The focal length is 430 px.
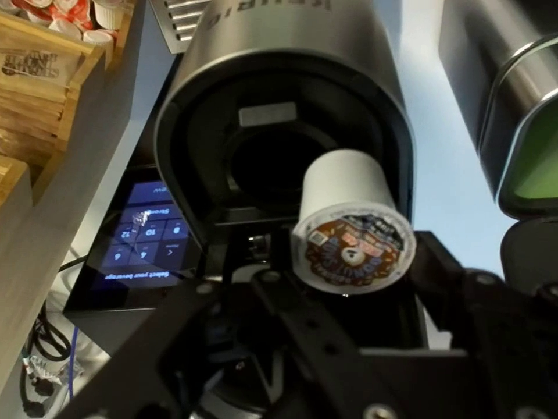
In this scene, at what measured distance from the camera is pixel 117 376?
8.5 centimetres

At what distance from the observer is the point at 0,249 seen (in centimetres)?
23.0

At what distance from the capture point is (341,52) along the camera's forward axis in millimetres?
164

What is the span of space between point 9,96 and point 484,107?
0.35 m

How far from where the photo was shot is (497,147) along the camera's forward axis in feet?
1.00

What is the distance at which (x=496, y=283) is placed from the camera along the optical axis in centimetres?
12.5

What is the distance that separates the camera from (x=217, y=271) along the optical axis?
233 millimetres

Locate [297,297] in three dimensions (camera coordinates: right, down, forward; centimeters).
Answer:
(0.5, 2.3, 11.3)

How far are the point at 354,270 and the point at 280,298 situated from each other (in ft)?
0.20

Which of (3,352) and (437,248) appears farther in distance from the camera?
(3,352)

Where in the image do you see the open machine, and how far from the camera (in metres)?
(281,87), 0.172 metres

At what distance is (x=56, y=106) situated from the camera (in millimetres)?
315

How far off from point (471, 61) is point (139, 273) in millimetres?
306

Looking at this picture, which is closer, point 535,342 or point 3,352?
point 535,342

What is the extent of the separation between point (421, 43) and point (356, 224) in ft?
1.21

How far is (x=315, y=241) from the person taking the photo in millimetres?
159

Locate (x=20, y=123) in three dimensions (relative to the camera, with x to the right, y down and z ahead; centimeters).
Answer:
(-20.0, -6.7, 32.8)

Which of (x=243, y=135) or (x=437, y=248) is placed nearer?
(x=437, y=248)
